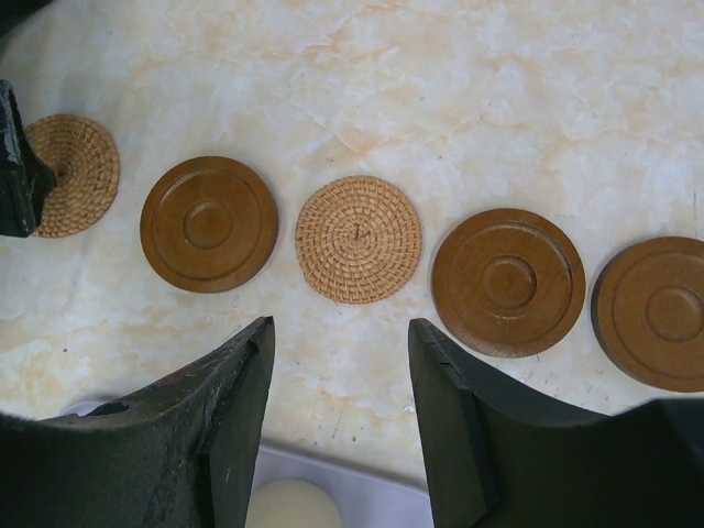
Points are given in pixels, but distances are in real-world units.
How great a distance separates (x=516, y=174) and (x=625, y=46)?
138 millimetres

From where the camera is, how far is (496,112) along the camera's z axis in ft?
1.117

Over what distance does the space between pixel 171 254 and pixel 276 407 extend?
144 mm

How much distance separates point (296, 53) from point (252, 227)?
154 millimetres

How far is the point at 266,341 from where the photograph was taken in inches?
5.42

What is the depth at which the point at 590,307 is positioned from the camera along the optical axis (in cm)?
31.5

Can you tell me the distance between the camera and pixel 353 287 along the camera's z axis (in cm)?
32.6

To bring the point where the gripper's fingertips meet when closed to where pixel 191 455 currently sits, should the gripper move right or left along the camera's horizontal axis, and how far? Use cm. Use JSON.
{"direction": "left", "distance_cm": 2.3}

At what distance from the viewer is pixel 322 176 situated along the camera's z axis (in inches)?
13.55

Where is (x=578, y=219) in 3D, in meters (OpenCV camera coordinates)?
(0.171, -0.036, 0.324)

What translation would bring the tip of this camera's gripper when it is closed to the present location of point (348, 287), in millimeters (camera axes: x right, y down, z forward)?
(1, -5, 177)

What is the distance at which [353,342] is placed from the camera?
1.067ft

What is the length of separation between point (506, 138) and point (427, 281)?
0.129 meters

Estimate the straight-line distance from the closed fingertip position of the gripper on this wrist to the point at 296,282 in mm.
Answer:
190

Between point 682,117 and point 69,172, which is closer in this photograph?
point 682,117

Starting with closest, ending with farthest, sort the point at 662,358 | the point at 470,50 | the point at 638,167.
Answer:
the point at 662,358 → the point at 638,167 → the point at 470,50

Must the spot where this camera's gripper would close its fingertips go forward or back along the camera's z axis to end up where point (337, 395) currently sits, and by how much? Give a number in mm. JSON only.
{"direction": "forward", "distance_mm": 172}

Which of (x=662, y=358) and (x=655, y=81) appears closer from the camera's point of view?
(x=662, y=358)

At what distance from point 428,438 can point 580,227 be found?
0.885ft

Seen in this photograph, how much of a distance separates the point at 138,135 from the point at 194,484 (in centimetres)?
36.0

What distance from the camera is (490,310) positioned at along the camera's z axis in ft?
1.028

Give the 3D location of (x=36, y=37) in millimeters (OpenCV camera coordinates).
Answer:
(-282, -206, 382)

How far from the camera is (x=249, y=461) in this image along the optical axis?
11.2 cm

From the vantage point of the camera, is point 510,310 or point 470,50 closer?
point 510,310

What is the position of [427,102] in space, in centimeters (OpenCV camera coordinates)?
(6.1, -13.3, 34.6)

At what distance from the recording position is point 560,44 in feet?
1.128

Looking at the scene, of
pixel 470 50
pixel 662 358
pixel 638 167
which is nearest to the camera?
pixel 662 358
